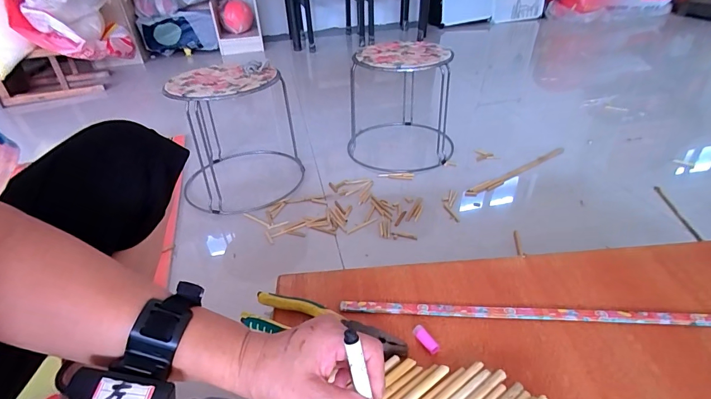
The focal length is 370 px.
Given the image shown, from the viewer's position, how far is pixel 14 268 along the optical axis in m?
0.267

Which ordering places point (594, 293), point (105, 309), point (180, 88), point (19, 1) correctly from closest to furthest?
point (105, 309) → point (594, 293) → point (180, 88) → point (19, 1)

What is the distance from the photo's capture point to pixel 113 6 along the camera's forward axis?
2185 millimetres

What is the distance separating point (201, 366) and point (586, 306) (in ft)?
1.364

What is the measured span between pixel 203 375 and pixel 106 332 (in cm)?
7.9

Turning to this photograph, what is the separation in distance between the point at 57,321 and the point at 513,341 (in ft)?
1.368

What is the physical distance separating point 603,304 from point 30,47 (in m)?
2.301

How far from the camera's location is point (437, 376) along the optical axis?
0.363m

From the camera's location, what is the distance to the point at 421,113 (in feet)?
4.643

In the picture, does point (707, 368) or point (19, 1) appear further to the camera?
point (19, 1)

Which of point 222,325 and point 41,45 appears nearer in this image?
point 222,325

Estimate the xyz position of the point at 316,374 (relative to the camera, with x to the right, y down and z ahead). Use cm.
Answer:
(-3.0, 13.7, 29.3)

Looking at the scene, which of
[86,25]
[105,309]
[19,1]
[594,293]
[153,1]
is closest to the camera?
[105,309]

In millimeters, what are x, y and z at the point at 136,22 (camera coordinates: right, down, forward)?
(-1376, -1113, 2354)

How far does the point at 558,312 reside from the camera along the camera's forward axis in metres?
0.432

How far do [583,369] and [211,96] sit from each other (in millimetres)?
870

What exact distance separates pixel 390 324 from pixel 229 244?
595 millimetres

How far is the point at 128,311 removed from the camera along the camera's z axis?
0.288 meters

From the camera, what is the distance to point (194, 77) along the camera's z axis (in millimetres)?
1004

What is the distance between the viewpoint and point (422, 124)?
1.452 meters

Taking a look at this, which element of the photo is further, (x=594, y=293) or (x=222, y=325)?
(x=594, y=293)

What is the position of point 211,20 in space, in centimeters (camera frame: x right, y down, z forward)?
(-96.0, -119.0, 249.3)

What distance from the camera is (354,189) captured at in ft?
3.610
